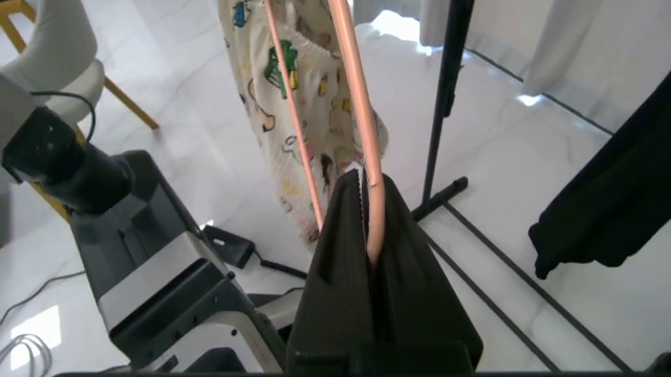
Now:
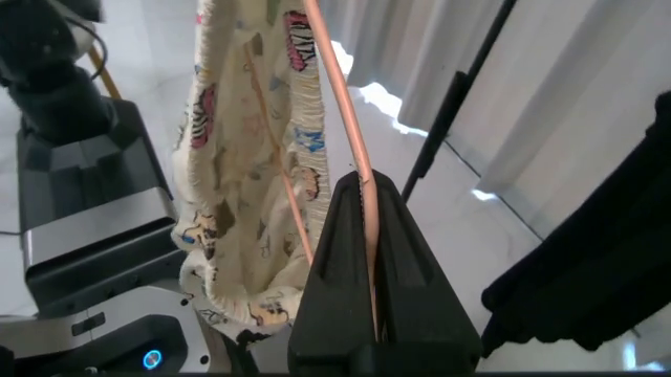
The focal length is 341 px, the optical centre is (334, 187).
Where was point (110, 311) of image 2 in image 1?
[180, 352]
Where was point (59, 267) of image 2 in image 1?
[132, 323]
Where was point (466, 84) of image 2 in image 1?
[467, 7]
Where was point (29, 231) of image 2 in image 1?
[102, 298]
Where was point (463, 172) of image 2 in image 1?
[500, 82]
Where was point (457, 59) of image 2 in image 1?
out of view
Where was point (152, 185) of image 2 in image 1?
[181, 231]
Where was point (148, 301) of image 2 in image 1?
[205, 337]
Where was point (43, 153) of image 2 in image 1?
[89, 227]
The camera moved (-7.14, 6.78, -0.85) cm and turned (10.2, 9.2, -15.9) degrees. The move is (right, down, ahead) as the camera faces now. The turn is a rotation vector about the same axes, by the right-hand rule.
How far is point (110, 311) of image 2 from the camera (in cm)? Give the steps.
Match in image 1: (180, 352)
Lens distortion: small
Without the rotation = (180, 352) rotated by (-10.2, -9.2, 15.9) degrees = (27, 388)
Disparity in x = 27 - 110 = -83 px
Pixels from centre = 27 - 334 = -307 px
Depth = (focal length * move right - pixels from centre * move ahead) / disparity = (341 * (-7.14) - (-307) * (-0.85)) / (-83) = (-2434.74 - 260.95) / (-83) = -2695.69 / (-83) = 32.5 cm
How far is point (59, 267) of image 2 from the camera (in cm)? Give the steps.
Match in image 1: (132, 323)
Lens distortion: small
Without the rotation = (132, 323) rotated by (-10.2, -9.2, 15.9) degrees = (-20, 338)
Disparity in x = -20 - 59 = -79 px
Pixels from centre = -20 - 334 = -354 px
Depth = (focal length * move right - pixels from centre * move ahead) / disparity = (341 * (-7.14) - (-354) * (-0.85)) / (-79) = (-2434.74 - 300.9) / (-79) = -2735.64 / (-79) = 34.6 cm
